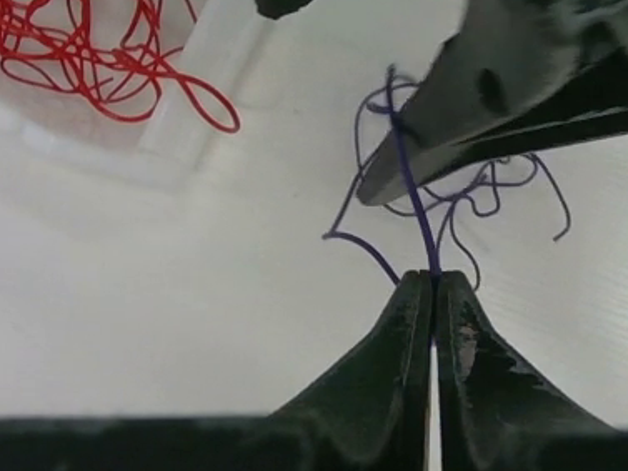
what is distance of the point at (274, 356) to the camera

40.0 cm.

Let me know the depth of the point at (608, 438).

3.1 cm.

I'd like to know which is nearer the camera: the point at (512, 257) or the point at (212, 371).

The point at (512, 257).

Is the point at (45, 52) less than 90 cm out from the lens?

Yep.

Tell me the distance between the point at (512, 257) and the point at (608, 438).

33.5 cm.

